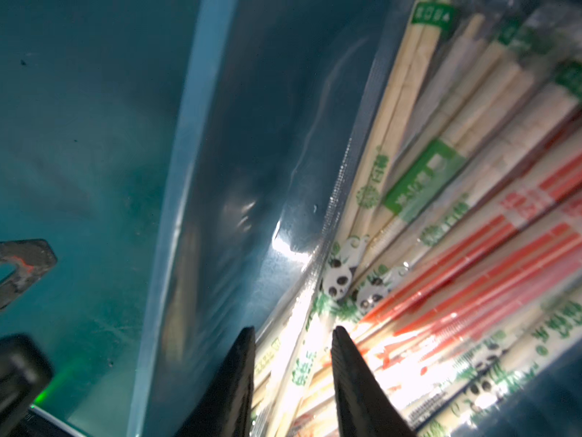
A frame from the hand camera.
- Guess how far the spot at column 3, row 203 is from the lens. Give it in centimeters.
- The spot at column 3, row 203 lies at roughly 16 centimeters from the camera.
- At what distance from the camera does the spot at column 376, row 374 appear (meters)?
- The estimated depth of the spot at column 376, row 374 from the camera is 0.12 meters.
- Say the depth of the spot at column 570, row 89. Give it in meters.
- Along the camera's viewing axis, the spot at column 570, row 89 is 0.07 meters out.
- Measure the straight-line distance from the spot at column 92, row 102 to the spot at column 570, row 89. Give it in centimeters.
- The distance from the spot at column 92, row 102 to the spot at column 570, row 89 is 19 centimeters.
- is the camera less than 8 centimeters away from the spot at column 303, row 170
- no
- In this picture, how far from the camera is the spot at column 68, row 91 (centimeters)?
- From the lens, the spot at column 68, row 91 is about 12 centimeters away.
